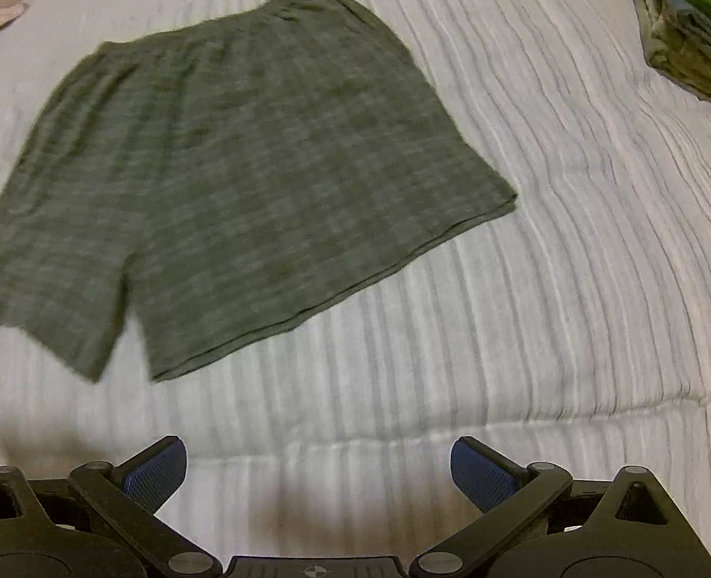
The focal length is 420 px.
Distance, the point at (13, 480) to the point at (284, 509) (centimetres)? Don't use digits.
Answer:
twenty centimetres
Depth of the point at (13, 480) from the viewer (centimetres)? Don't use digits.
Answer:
six centimetres
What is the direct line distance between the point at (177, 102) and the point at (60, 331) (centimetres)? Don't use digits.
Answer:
twenty-three centimetres
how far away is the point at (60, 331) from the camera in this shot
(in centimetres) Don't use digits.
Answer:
twenty-eight centimetres
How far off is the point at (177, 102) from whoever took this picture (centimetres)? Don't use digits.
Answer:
thirty-five centimetres
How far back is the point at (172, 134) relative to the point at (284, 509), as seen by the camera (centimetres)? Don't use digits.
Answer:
eleven centimetres
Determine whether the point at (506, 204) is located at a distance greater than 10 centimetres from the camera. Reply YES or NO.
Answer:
YES
